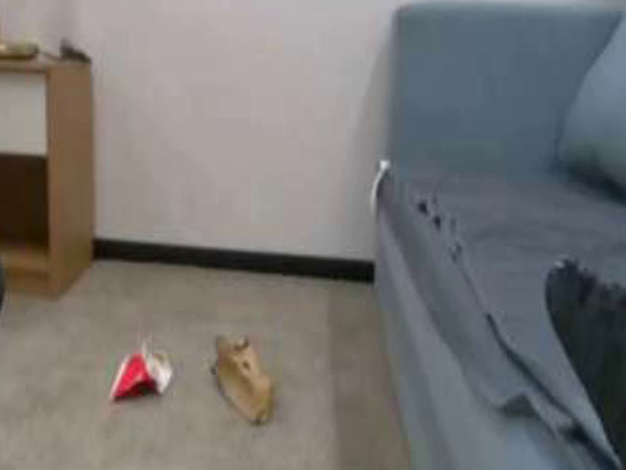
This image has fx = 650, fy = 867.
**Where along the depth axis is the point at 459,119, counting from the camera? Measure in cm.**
Close to 168.9 cm.

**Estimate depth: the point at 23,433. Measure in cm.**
That's 104.7 cm.

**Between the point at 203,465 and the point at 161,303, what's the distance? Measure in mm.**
Close to 643 mm.

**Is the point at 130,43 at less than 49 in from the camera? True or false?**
false

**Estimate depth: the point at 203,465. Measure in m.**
That's 1.041 m.

